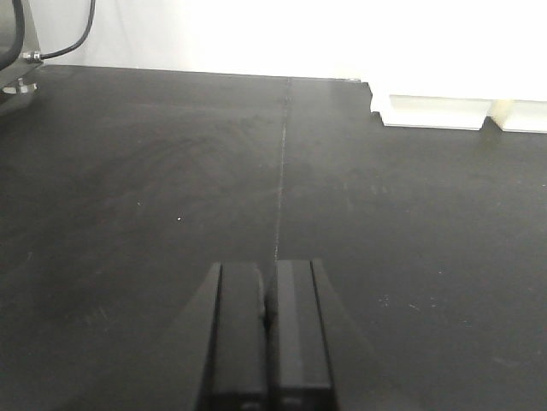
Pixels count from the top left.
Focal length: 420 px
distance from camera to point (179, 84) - 71 centimeters
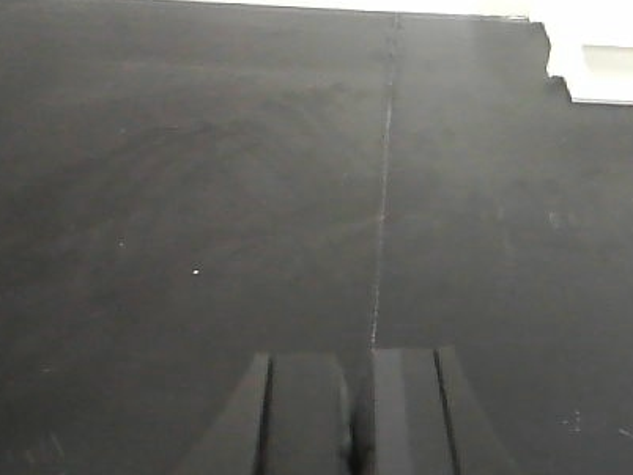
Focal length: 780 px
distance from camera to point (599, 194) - 46 centimeters
